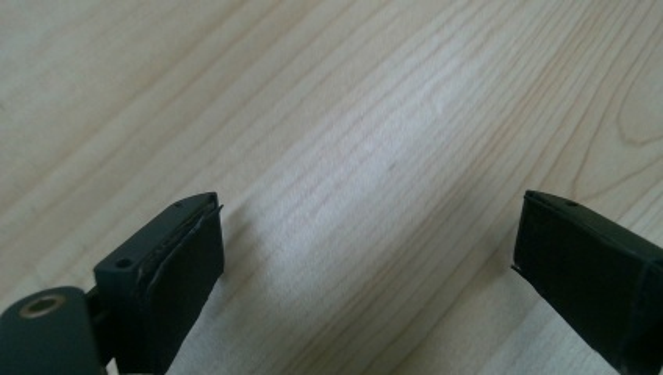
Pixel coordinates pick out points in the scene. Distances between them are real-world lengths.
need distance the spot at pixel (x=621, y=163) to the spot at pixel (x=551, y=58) ~4 cm
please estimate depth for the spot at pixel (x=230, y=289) ~10 cm
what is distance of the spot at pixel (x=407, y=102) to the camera ~12 cm
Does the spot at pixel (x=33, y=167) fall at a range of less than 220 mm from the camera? yes
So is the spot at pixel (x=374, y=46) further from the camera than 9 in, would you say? no
